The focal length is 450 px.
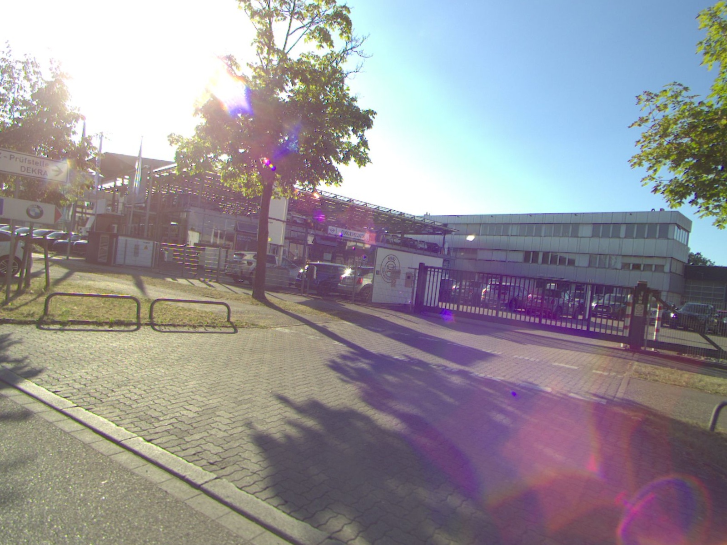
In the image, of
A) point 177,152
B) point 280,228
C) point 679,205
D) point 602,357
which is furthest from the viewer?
point 280,228

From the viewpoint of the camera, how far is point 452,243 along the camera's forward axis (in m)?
70.2

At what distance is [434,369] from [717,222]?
7.30 metres

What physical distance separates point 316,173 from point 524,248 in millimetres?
51790

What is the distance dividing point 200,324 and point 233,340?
152 centimetres

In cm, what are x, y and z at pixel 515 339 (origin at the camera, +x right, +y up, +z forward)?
(409, -172, 1185)

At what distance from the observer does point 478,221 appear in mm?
66945

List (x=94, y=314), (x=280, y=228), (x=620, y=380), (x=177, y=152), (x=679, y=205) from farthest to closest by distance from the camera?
(x=280, y=228), (x=177, y=152), (x=94, y=314), (x=679, y=205), (x=620, y=380)

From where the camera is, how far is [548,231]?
5977 cm

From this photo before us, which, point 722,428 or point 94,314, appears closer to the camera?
point 722,428

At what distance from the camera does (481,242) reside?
217ft

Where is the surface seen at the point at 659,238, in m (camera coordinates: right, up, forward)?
(33.21, 3.65, 48.75)

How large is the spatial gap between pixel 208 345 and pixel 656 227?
55.2 metres

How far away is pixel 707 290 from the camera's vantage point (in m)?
50.7

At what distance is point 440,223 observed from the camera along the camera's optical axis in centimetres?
7205

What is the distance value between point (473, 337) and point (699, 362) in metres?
5.38

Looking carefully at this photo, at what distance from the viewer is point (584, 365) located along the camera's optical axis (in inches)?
346

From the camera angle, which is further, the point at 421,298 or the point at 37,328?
the point at 421,298

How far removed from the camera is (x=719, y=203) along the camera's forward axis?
8.09m

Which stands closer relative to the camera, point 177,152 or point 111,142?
point 177,152

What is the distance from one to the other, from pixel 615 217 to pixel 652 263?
265 inches

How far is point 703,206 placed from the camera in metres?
8.24

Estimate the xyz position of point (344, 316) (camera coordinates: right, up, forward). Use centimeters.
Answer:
(-53, -122, 1292)
